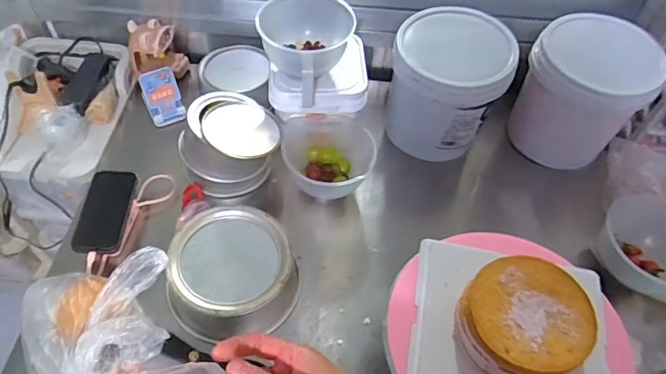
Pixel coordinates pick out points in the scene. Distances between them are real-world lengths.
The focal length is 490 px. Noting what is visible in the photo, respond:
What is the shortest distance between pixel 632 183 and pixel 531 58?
0.946 ft

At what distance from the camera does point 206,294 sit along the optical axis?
670mm

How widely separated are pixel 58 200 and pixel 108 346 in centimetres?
41.5

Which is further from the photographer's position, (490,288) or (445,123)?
(445,123)

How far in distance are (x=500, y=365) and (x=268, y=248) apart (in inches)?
13.60

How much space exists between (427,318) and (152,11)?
843mm

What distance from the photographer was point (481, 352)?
0.543m

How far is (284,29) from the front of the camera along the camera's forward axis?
2.812ft

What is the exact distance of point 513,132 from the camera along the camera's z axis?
3.296 ft

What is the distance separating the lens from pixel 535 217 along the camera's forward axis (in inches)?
33.89

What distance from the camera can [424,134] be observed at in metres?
0.879

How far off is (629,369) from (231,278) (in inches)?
20.10

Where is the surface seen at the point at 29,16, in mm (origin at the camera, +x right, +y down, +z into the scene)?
(-625, -351, 986)

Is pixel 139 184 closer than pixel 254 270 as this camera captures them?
No

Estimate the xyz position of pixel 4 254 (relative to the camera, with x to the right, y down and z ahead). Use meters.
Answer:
(-0.784, 0.161, 1.098)

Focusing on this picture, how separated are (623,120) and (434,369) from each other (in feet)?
2.012

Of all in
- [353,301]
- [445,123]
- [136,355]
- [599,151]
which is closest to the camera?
[136,355]

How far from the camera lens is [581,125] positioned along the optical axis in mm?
936

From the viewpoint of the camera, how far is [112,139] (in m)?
0.961

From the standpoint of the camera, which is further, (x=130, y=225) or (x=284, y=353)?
(x=130, y=225)

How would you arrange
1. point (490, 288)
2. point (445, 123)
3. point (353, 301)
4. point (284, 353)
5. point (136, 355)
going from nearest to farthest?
point (284, 353), point (490, 288), point (136, 355), point (353, 301), point (445, 123)

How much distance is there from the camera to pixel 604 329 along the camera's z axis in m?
0.616

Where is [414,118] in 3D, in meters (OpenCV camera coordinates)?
(0.136, -0.115, 0.863)
